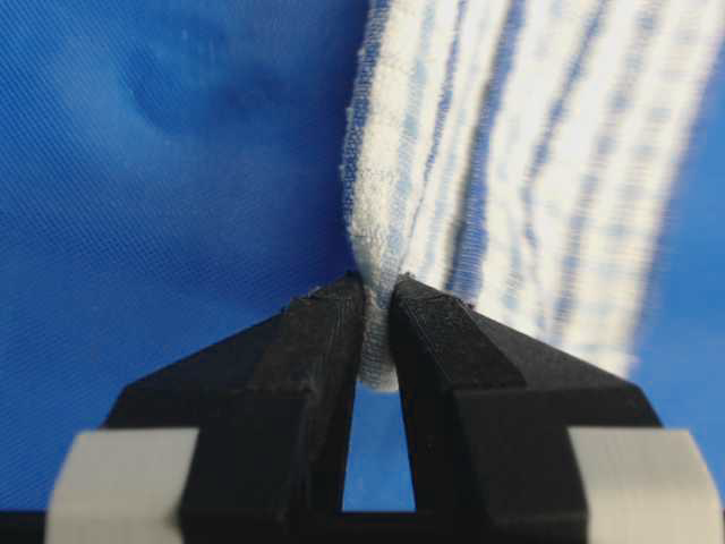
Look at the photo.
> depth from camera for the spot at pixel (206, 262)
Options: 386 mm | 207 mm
207 mm
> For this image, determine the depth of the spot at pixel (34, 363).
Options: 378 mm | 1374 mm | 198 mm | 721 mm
198 mm
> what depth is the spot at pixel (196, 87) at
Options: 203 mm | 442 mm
203 mm
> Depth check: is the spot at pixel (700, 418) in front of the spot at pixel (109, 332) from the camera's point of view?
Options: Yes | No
No
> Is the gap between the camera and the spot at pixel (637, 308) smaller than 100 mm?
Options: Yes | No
No
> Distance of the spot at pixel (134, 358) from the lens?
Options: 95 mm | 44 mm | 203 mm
203 mm
